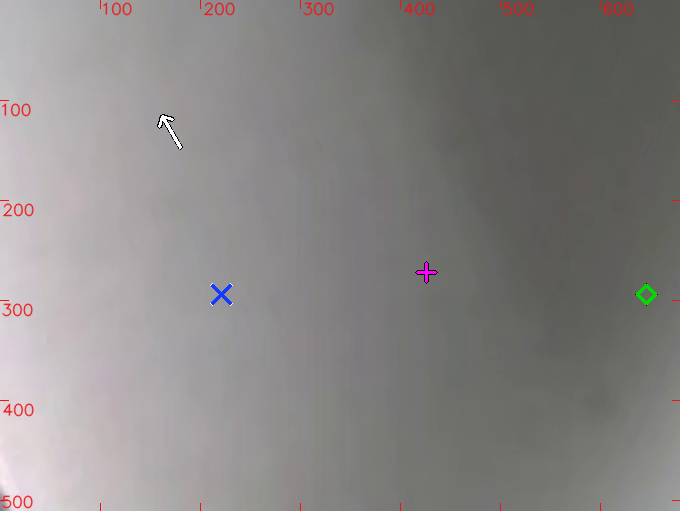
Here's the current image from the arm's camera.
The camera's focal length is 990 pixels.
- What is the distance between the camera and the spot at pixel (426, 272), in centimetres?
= 4.9
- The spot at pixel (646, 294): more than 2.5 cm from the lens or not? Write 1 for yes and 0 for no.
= 1
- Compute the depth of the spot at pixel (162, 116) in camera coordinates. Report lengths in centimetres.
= 4.6
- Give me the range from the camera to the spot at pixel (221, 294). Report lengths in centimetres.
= 5.0
